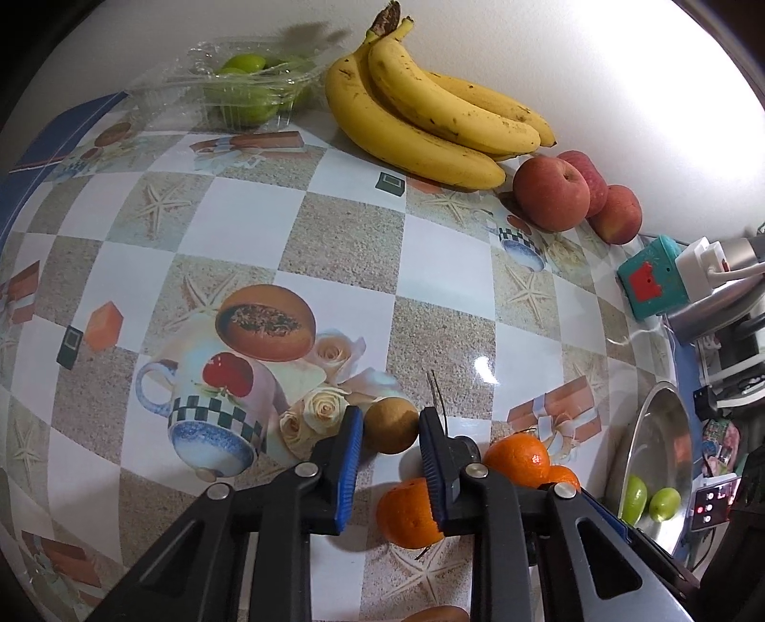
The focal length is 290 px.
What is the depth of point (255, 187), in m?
0.160
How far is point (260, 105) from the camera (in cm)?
15.7
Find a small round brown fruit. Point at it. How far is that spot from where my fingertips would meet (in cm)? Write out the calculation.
Where the fingertips would meet: at (386, 413), depth: about 13.1 cm
Small round brown fruit: at (391, 419), depth: about 12.1 cm
Forward = object depth - fingertip depth = 12.1 - 13.1 = -1.0 cm
Right of the fingertips: about 0.2 cm
Down from the fingertips: about 0.0 cm
Distance = sqrt(forward^2 + right^2 + down^2) = sqrt((-1.0)^2 + 0.2^2 + 0.0^2) = 1.0 cm
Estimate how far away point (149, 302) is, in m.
0.122
